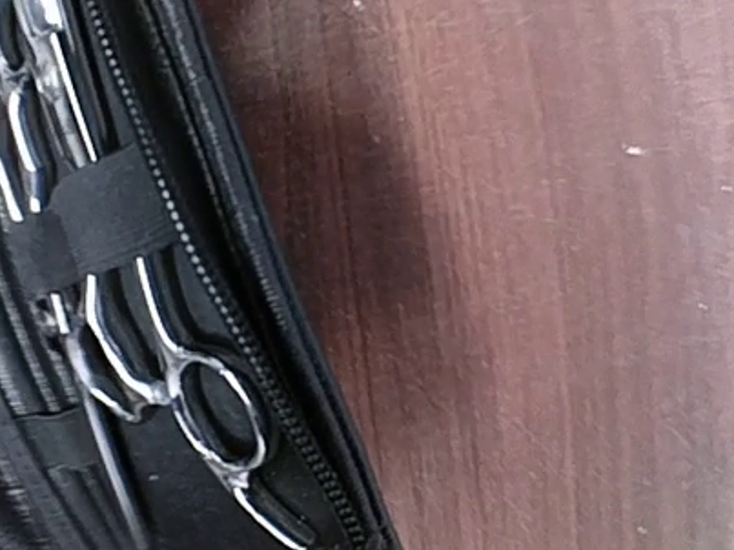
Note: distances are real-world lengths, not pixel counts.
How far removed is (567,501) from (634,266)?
0.307ft

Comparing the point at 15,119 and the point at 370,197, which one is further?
the point at 370,197

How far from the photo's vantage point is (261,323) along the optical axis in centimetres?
9.4

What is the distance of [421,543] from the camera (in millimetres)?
207

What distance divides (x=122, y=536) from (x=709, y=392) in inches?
9.18

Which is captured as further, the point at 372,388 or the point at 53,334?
the point at 372,388

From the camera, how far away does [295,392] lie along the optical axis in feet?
0.31

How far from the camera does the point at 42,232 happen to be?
13.4 cm

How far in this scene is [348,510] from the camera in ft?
0.32

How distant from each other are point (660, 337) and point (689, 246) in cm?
3.8

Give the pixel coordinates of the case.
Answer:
(212, 173)

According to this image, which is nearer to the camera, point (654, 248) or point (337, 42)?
point (337, 42)

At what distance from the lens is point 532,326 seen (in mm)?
207

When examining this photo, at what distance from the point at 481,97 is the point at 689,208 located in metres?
0.10

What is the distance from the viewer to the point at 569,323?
0.691 ft

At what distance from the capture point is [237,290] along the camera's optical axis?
3.64 inches

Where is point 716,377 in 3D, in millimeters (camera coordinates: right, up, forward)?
(151, -46, 236)

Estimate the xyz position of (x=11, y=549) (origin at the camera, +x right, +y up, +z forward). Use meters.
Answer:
(-0.113, -0.090, 0.163)
